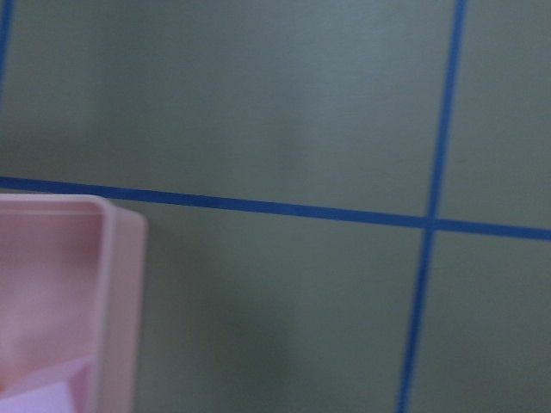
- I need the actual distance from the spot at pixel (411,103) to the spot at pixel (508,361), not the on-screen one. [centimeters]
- around 23.4 cm
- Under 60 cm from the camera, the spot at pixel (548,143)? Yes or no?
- yes
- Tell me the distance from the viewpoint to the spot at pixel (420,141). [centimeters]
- around 33.5 cm
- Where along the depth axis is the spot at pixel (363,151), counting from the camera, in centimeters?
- around 33.6 cm
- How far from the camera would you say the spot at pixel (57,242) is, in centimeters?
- around 33.7 cm
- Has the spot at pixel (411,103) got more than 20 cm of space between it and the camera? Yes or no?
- yes
